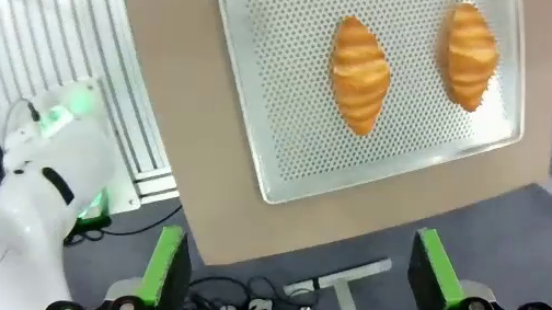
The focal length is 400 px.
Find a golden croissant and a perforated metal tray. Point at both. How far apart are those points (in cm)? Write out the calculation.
Golden croissant: pixel (359, 66), depth ≈ 45.1 cm
Perforated metal tray: pixel (284, 6), depth ≈ 45.9 cm
Offset in the image plane ≈ 11.5 cm
Depth offset = 45.9 − 45.1 = 0.8 cm
Straight-line distance = √(offset in the image plane² + depth offset²) = √(11.5² + 0.8²) = 11.5 cm
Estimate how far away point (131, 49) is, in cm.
57.4
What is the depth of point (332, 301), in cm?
180.3
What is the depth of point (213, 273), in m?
1.67
